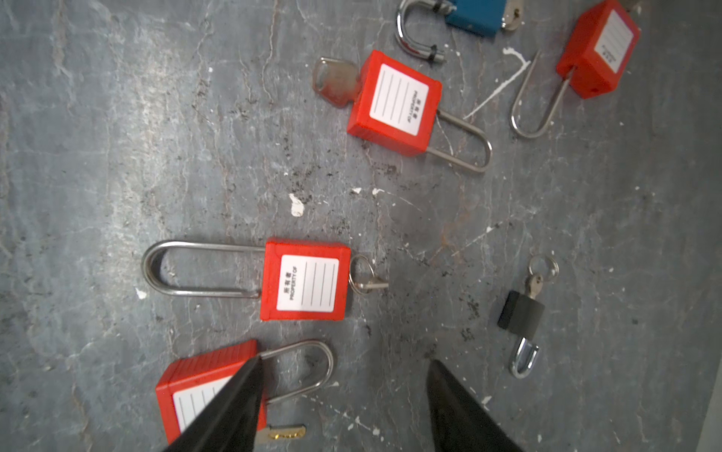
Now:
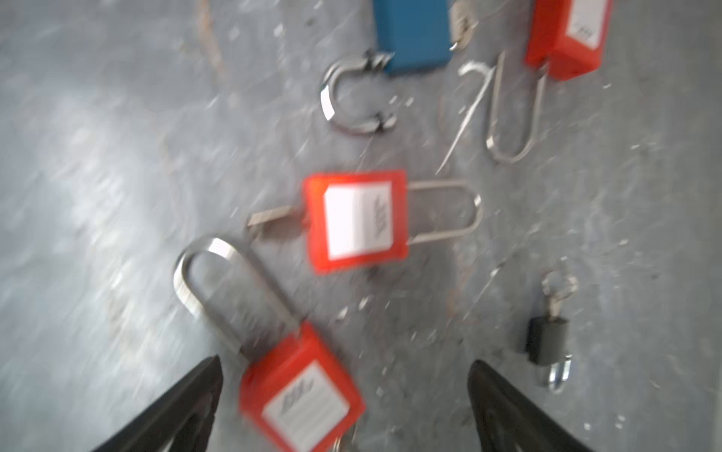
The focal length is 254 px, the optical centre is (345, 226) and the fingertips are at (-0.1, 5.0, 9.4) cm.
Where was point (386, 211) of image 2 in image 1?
[420, 106]
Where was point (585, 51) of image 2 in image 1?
[607, 69]
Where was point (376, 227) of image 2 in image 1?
[409, 114]
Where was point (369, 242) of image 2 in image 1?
[400, 122]
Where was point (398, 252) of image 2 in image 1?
[420, 142]
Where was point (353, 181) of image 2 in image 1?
[403, 70]
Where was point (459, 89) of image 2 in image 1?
[499, 63]
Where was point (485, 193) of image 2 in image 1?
[498, 156]
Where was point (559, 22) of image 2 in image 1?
[590, 39]
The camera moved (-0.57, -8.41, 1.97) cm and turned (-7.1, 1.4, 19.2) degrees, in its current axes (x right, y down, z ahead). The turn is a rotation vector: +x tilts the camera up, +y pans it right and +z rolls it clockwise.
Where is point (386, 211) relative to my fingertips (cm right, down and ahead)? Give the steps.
Match in image 1: (420, 106)
Lens distortion: small
With the camera's turn undone = (420, 106) rotated by (7.1, -1.4, -19.2) degrees = (367, 47)
Shift in y = 47 − 211 = -164 px
Pixels from centre = 47 − 226 = -179 px
Depth = (focal length × move down − pixels from centre × move ahead) / shift = (254 × (-8.41) − (-179) × 1.97) / (-164) = (-2136.14 − (-352.63)) / (-164) = -1783.51 / (-164) = 10.9 cm
Right of the camera = (x − centre x) × depth / focal length = (386 − 345) × 10.9 / 254 = 1.8 cm
Down from the camera = (y − centre y) × depth / focal length = (211 − 226) × 10.9 / 254 = -0.6 cm
Offset = (right, down, depth) − fingertips = (1.8, -0.6, 10.9) − (-0.1, 5.0, 9.4) = (1.9, -5.6, 1.5) cm
If I closed now, would that point be between the fingertips? no
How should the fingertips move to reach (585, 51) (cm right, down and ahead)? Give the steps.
Match in image 1: (607, 69)
Lens distortion: small
With the camera's turn undone = (607, 69) rotated by (7.1, -1.4, -19.2) degrees = (546, -61)
Shift in y = -61 − 51 = -112 px
Pixels from centre = -61 − 226 = -287 px
Depth = (focal length × move down − pixels from centre × move ahead) / shift = (254 × (-8.41) − (-287) × 1.97) / (-112) = (-2136.14 − (-565.39)) / (-112) = -1570.75 / (-112) = 14.0 cm
Right of the camera ≈ 13.3 cm
Down from the camera ≈ -9.0 cm
Offset = (right, down, depth) − fingertips = (13.3, -9.0, 14.0) − (-0.1, 5.0, 9.4) = (13.4, -14.0, 4.6) cm
If I closed now, would that point be between the fingertips? no
